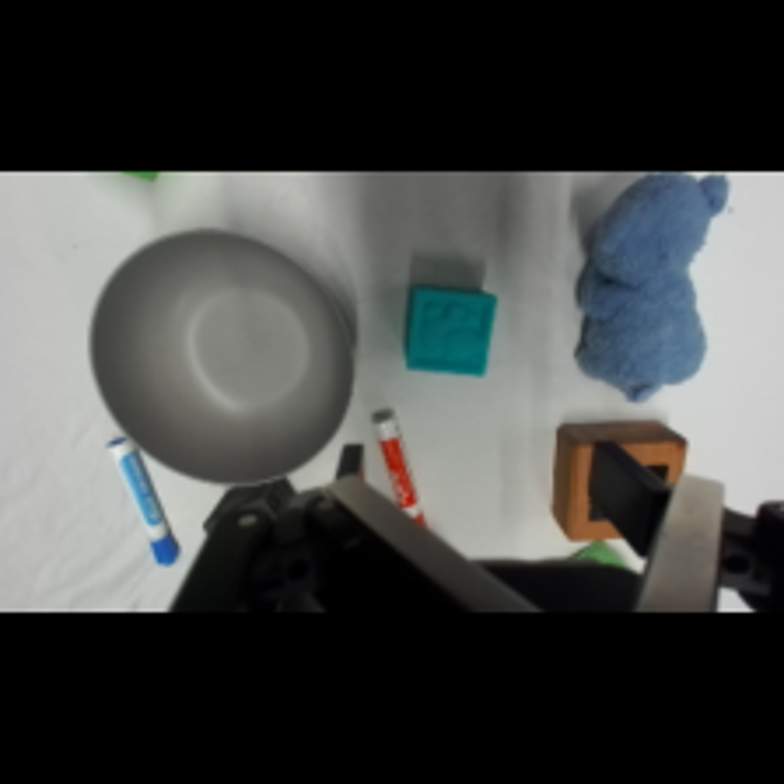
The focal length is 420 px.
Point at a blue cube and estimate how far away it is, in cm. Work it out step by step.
Position in the image: (446, 330)
Edges: (411, 327), (491, 336)
Apparent span = √((491 - 411)² + (336 - 327)²) = 81 px
Real span ≈ 5.5 cm
Distance = focal length × real span / apparent span = 420 × 5.5 / 81 = 28.5 cm
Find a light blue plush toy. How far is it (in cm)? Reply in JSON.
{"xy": [642, 334], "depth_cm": 29.3}
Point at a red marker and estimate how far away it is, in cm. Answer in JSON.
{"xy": [390, 435], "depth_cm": 34.5}
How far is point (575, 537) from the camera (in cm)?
35.5
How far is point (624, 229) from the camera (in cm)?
25.5
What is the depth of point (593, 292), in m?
0.305
